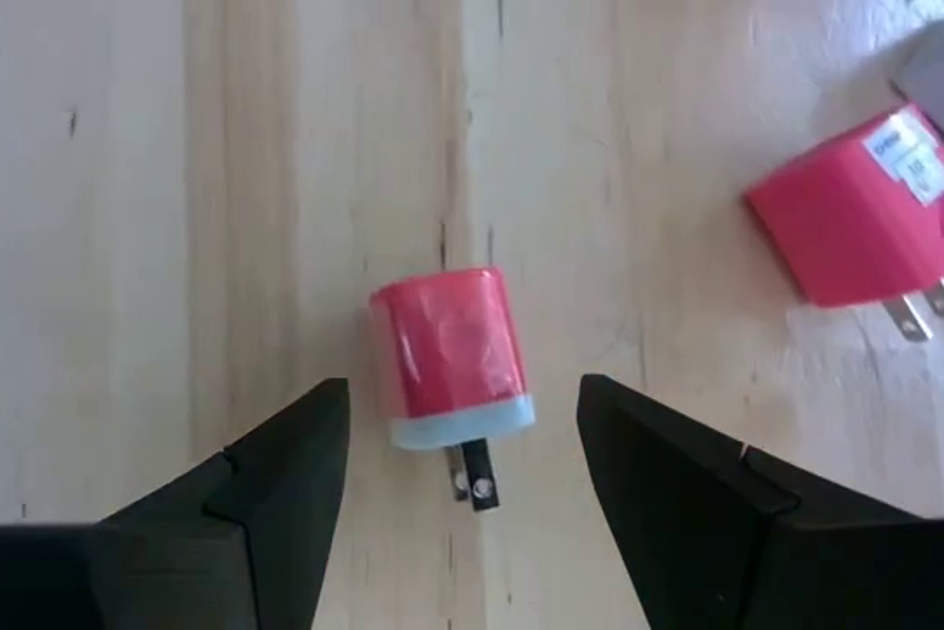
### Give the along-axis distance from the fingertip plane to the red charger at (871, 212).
Around 1.4 in

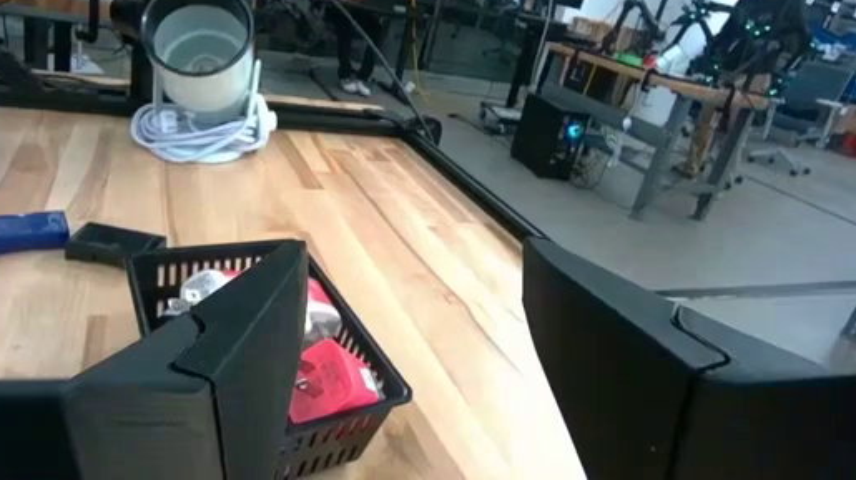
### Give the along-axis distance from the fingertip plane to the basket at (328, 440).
Around 3.8 in

